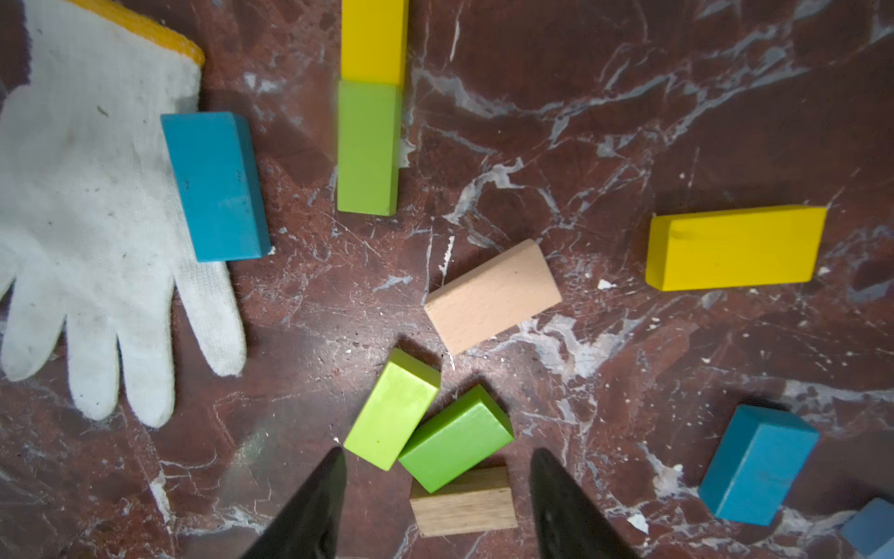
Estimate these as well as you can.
Prompt: What width must the gripper clear to close on the pale wooden brick at pixel column 493, row 296?
Response: 32 millimetres.

Prompt: need distance the pale wooden brick at pixel column 493, row 296 to the green brick at pixel column 369, row 148
Response: 82 millimetres.

Prompt: How long is the pale wooden brick at pixel column 493, row 296, as best you can tell?
Response: 59 millimetres.

Prompt: The yellow brick at pixel column 374, row 38 — depth?
Response: 124 millimetres.

